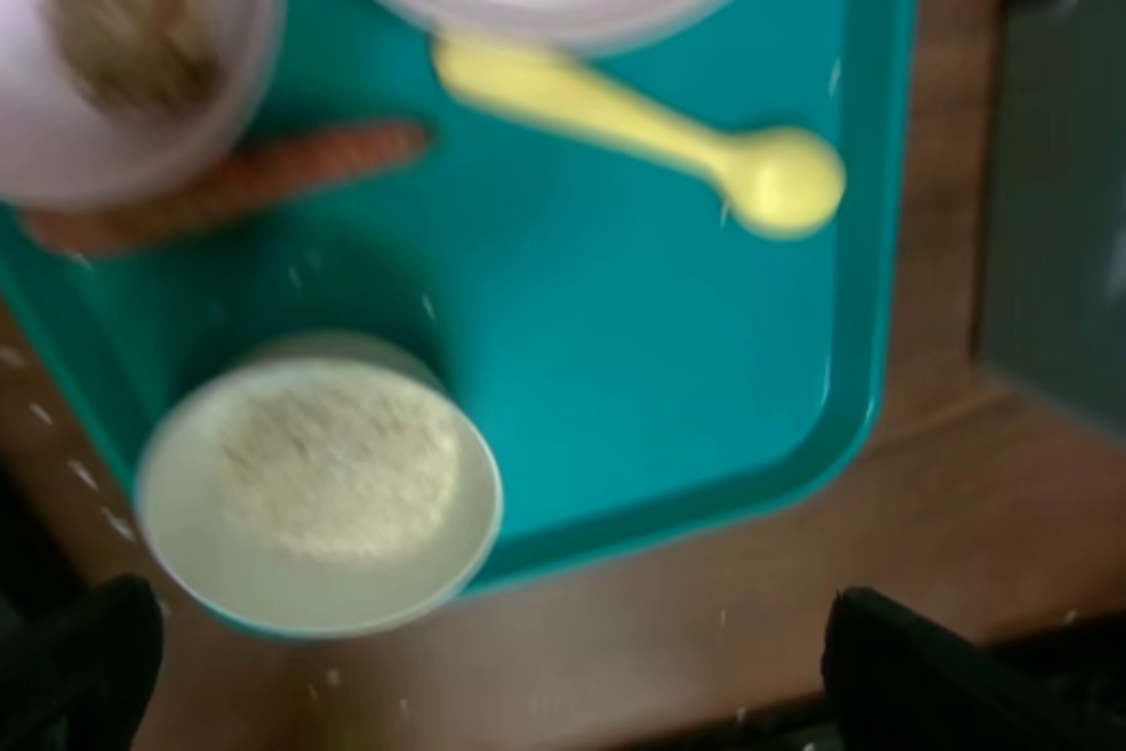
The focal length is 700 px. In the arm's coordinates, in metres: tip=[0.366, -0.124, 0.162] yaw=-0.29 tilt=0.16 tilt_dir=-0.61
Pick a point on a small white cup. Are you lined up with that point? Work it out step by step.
Small white cup: at (282, 593)
Where the gripper would land: (419, 226)
Offset right in the image ≈ -0.062 m
Offset up in the image ≈ -0.135 m
Image right, in the arm's axes = (cos(yaw), sin(yaw)) = (cos(-0.29), sin(-0.29)) = (0.958, -0.286)
Image up, in the arm's axes = (-sin(yaw), cos(yaw)) = (0.286, 0.958)
Move = offset right × image right + offset up × image up = -0.062 × (0.958, -0.286) + (-0.135) × (0.286, 0.958) = (-0.098, -0.112) m
Target = tip + move = (0.366, -0.124) + (-0.098, -0.112) = (0.268, -0.236) m
Length of the move = √((-0.098)² + (-0.112)²) = 0.149 m
Lined up (within 0.02 m)? 0.149 ≥ 0.02, so no
